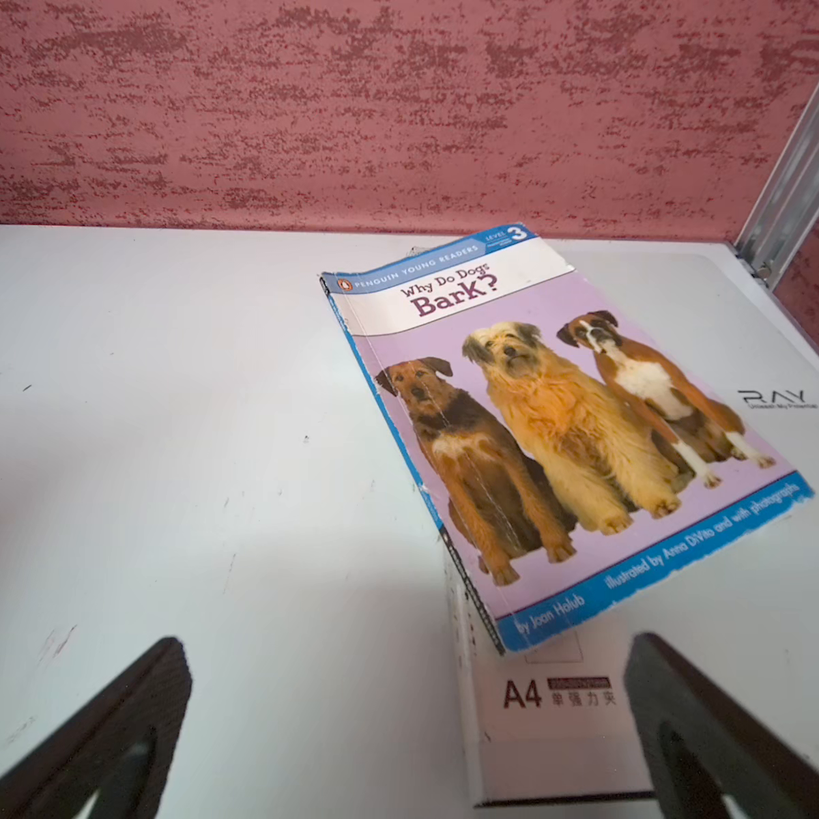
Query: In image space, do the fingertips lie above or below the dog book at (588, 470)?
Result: Below.
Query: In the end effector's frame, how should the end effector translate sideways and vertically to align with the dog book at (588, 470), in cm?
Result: 8 centimeters right; 3 centimeters down.
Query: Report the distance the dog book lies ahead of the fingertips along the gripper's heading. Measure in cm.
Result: 11 centimeters.
